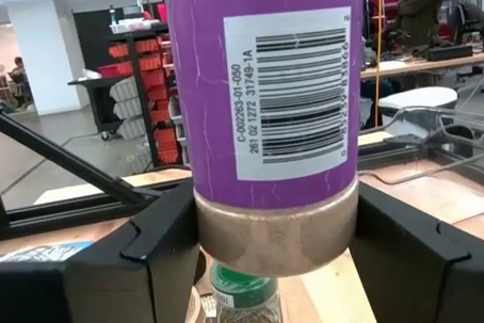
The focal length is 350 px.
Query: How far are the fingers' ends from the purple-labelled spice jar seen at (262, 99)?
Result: 46 millimetres
